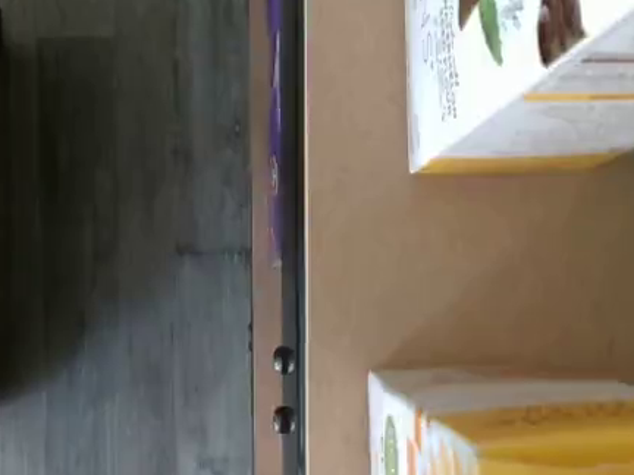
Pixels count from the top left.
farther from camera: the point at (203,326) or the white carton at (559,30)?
The point at (203,326), it's more distant.
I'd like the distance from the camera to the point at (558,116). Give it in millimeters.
Estimated at 183 mm.
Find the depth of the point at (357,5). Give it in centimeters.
Maybe 26.2 cm.
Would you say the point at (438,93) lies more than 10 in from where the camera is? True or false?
false
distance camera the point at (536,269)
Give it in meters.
The depth is 0.260 m.
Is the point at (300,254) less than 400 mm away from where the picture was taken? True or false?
true
